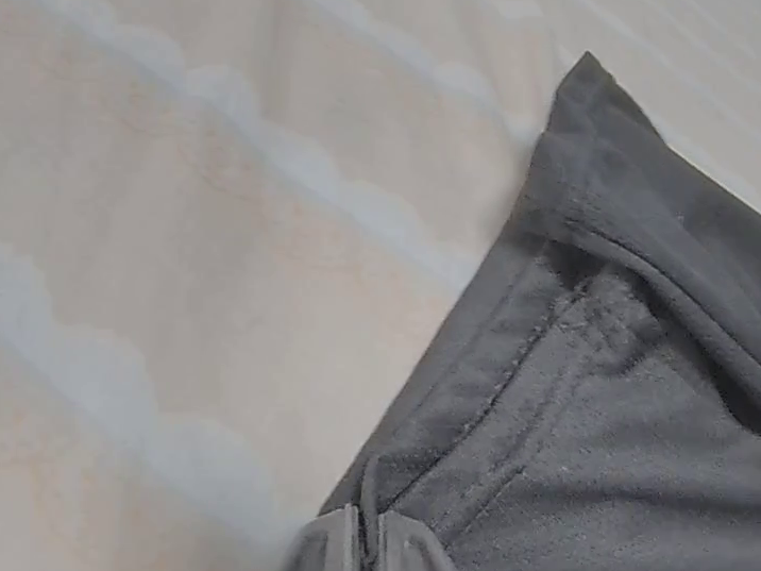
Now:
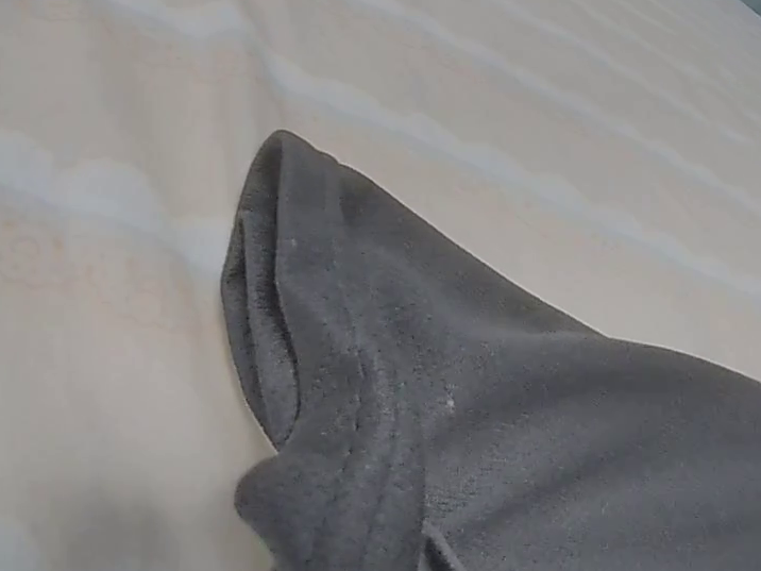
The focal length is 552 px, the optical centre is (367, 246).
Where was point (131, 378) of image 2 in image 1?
[481, 172]
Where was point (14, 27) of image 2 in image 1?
out of view
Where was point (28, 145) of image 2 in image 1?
[419, 45]
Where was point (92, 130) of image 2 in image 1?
[456, 50]
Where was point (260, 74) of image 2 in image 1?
[553, 52]
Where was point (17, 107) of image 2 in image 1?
[410, 25]
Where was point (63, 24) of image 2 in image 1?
out of view
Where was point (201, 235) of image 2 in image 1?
[519, 123]
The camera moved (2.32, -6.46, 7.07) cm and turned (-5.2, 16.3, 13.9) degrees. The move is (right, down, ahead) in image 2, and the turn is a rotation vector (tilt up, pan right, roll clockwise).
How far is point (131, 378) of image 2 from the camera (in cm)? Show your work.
Match in image 1: (481, 172)
Lens distortion: too large to triangulate
Estimated depth ~ 9.7 cm
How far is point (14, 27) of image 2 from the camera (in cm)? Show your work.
Match in image 1: out of view, so can't triangulate
Estimated depth ~ 13.5 cm
